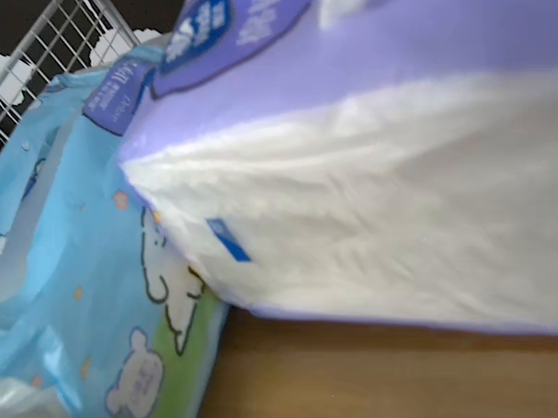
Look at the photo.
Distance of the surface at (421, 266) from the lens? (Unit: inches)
About 3.5 in.
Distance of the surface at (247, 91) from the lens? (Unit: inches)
About 3.1 in.
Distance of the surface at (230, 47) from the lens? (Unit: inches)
About 3.5 in.
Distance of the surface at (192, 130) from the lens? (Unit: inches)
About 3.3 in.
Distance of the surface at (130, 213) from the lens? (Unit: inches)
About 4.4 in.
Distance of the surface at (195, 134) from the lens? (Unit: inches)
About 3.3 in.
